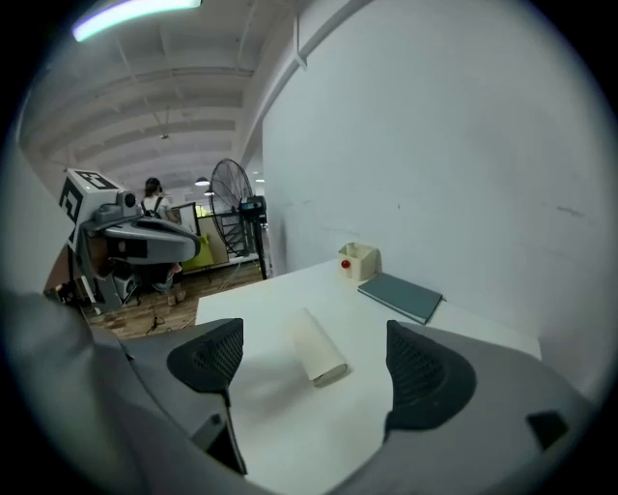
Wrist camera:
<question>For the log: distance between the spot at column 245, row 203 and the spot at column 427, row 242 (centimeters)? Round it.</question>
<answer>111 cm.</answer>
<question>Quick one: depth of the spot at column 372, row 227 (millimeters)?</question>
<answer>531 mm.</answer>
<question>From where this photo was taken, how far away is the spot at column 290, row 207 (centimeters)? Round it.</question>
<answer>113 cm.</answer>
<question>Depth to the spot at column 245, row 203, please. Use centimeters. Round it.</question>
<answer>103 cm.</answer>
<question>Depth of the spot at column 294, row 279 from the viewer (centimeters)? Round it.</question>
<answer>54 cm.</answer>
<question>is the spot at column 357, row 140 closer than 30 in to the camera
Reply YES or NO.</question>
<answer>YES.</answer>
